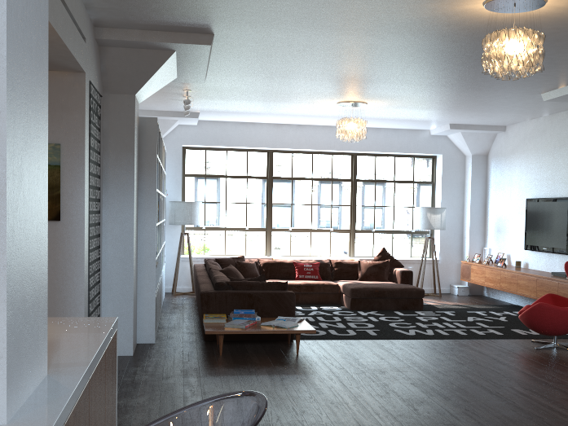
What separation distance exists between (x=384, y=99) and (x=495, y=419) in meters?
5.68

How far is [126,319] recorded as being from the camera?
7.08m

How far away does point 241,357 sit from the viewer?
7060 millimetres

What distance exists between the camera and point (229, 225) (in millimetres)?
13055

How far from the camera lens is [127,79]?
6.95 metres

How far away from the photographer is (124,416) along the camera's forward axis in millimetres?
4994

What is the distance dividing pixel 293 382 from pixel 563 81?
4.77 meters

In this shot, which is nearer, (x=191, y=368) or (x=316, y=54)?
(x=191, y=368)

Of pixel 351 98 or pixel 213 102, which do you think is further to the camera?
pixel 213 102

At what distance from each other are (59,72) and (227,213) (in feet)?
24.4

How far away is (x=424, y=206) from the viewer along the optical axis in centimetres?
1356

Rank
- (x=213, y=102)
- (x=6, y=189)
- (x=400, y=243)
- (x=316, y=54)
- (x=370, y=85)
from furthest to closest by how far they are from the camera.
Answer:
(x=400, y=243)
(x=213, y=102)
(x=370, y=85)
(x=316, y=54)
(x=6, y=189)

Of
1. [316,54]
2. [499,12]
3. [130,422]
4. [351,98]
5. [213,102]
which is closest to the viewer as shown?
[130,422]

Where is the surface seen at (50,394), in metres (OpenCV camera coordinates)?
(-0.73, 0.57, 2.26)

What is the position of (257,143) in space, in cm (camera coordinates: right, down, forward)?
(-47, -121, 1278)

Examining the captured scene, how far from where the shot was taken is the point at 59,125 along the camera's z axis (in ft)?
18.9

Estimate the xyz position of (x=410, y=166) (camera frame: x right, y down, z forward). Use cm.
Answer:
(237, -87, 1356)

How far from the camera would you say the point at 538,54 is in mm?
5082

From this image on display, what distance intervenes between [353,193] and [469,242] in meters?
2.30

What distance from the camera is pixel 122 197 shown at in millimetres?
7074

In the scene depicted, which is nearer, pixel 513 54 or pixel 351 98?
pixel 513 54

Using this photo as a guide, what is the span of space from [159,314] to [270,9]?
4.85 metres

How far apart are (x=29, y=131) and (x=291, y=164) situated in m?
11.1
